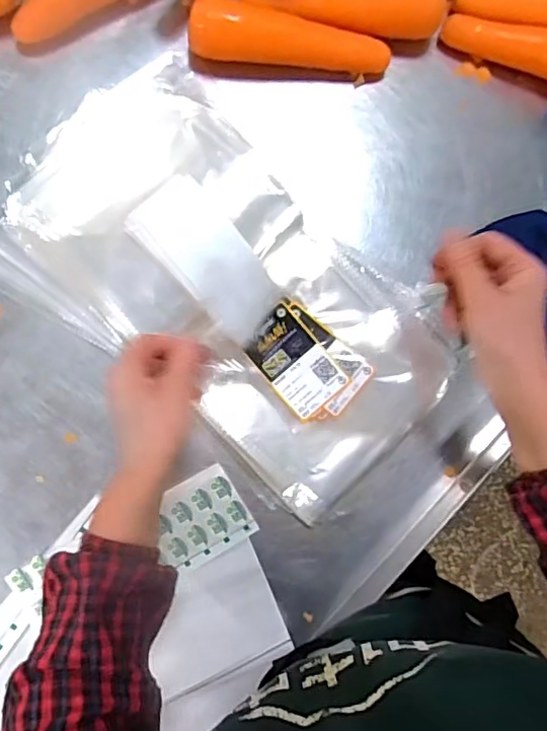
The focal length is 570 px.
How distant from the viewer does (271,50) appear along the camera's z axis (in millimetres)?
546

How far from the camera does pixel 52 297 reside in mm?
516

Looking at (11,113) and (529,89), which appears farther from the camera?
(529,89)

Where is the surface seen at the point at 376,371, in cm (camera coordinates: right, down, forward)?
(9.2, 0.5, 53.7)

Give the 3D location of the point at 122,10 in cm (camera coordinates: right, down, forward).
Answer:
(-15.0, -34.7, 55.3)

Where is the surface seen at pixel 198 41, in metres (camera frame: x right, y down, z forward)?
(-0.072, -0.301, 0.531)

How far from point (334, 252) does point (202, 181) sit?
13.7cm

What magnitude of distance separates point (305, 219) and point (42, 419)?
0.307m

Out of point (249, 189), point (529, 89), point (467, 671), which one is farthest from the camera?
point (529, 89)

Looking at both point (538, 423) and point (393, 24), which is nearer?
point (538, 423)

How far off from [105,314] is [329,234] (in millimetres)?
218

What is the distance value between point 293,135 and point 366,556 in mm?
399

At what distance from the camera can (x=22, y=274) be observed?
1.700ft

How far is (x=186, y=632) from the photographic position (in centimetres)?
50.4

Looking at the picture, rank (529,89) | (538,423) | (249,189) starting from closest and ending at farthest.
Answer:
1. (538,423)
2. (249,189)
3. (529,89)

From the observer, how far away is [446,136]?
1.873 ft

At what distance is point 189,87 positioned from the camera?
21.06 inches

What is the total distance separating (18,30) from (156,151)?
0.568 ft

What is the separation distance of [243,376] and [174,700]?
29.0 cm

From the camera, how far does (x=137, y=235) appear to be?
1.613 feet

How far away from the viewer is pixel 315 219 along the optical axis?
529 millimetres

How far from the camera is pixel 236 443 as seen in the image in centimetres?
52.1

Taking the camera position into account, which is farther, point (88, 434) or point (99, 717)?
point (88, 434)
